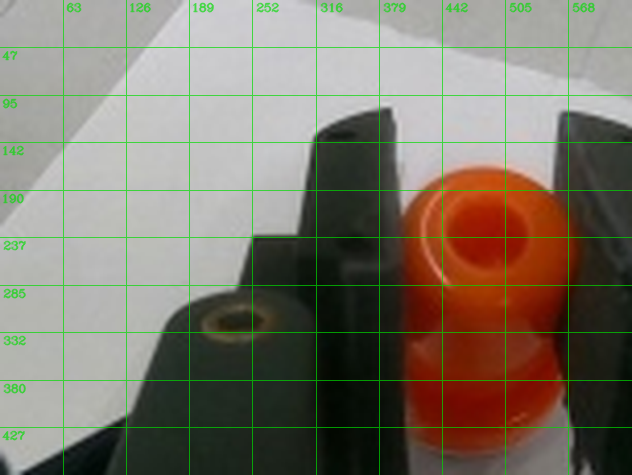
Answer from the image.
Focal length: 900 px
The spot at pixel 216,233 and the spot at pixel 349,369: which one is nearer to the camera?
The spot at pixel 349,369.
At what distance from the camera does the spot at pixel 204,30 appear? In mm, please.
150 millimetres.
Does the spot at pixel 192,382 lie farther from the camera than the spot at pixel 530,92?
No.
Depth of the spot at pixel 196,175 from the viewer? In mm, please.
134 millimetres.
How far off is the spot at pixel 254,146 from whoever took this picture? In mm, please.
136 millimetres.
